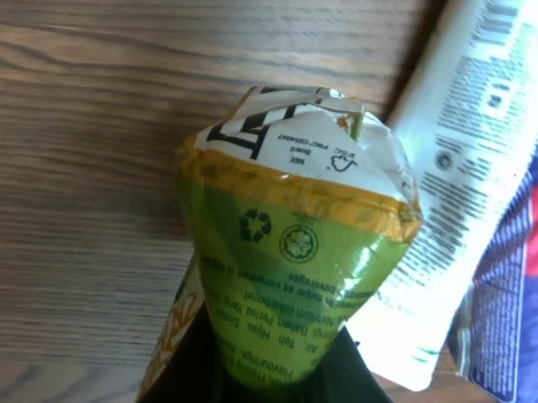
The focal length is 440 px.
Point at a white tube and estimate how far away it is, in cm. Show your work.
Pixel: (477, 102)
Opposite edges: (395, 122), (521, 177)
Apparent span = √((521 - 395)² + (177 - 122)²) = 137 px
Actual span ≈ 5.3 cm
Distance = focal length · actual span / apparent span = 440 · 5.3 / 137 = 17.0 cm
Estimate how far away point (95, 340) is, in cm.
21.7
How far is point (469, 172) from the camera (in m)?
0.163
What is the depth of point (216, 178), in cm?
6.5
